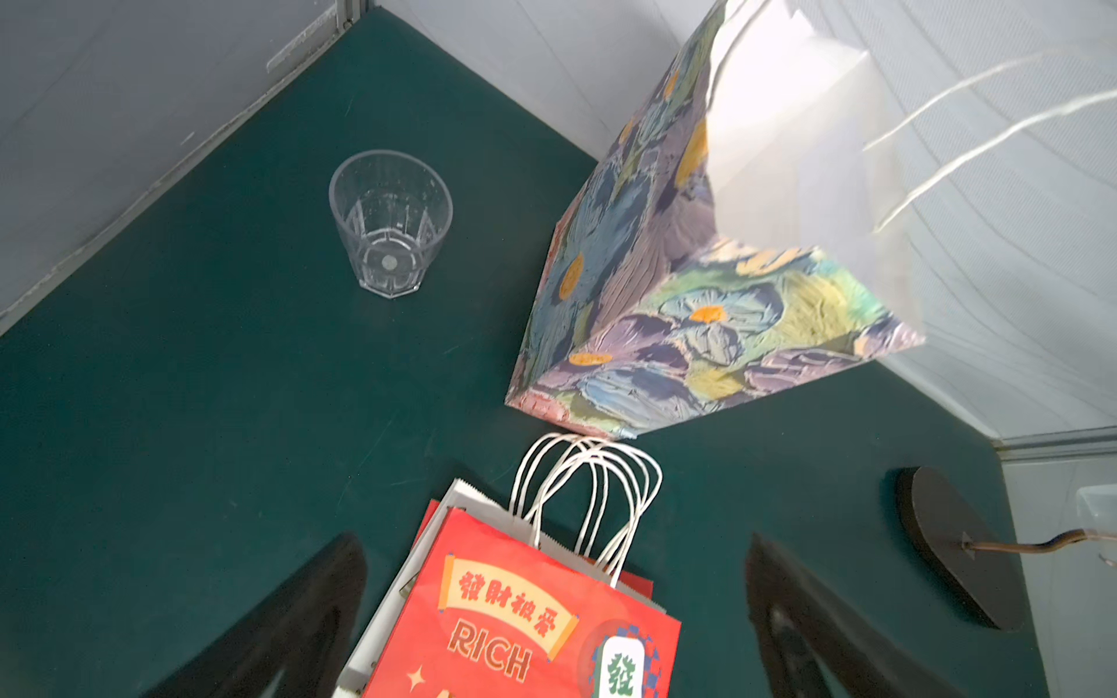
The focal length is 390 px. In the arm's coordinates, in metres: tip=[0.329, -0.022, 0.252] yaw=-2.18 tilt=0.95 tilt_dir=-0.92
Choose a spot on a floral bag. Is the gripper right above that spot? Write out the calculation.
Floral bag: at (652, 313)
Spot straight below the gripper: (436, 535)
Offset right in the image ≈ 0.066 m
Offset up in the image ≈ 0.091 m
Image right, in the arm's axes = (cos(yaw), sin(yaw)) = (cos(-2.18), sin(-2.18)) = (-0.572, -0.820)
Image up, in the arm's axes = (-sin(yaw), cos(yaw)) = (0.820, -0.572)
Move = offset right × image right + offset up × image up = 0.066 × (-0.572, -0.820) + 0.091 × (0.820, -0.572) = (0.037, -0.106) m
New position = tip + move = (0.329, -0.022) + (0.037, -0.106) = (0.366, -0.128) m
Length of the move = √(0.037² + (-0.106)²) = 0.112 m
Lined up (within 0.02 m)? 0.112 ≥ 0.02, so no
